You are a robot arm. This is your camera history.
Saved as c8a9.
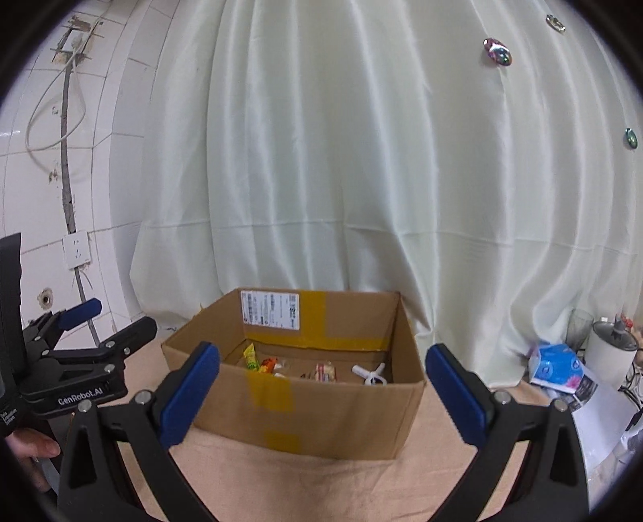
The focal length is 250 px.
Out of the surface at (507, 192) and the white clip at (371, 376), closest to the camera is the surface at (507, 192).
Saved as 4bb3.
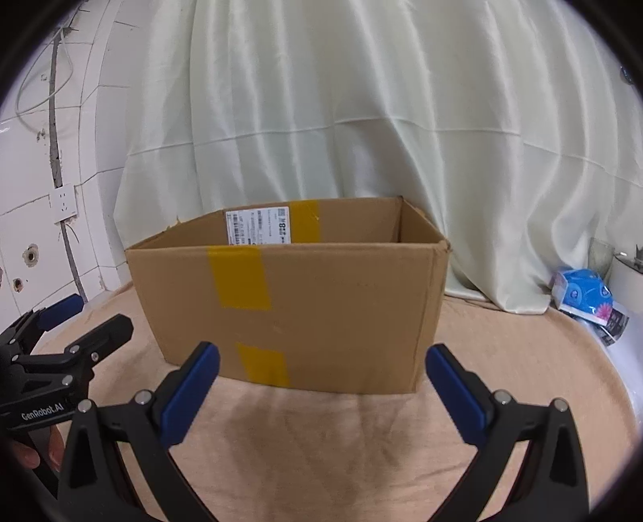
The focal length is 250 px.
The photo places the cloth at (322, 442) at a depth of one hundred eighty-four millimetres.
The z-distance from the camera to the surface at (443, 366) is eighty-seven millimetres.
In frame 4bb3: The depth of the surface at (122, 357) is two hundred seventy-three millimetres.
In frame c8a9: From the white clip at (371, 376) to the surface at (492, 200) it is three hundred seventy-one millimetres.
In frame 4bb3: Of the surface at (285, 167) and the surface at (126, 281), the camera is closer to the surface at (285, 167).
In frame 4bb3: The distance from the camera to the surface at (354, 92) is two hundred eighty-five millimetres.
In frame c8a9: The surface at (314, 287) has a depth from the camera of four hundred ninety-three millimetres.
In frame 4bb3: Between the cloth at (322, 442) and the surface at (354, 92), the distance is four hundred twenty-eight millimetres.
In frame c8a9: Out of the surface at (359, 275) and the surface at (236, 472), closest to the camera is the surface at (236, 472).
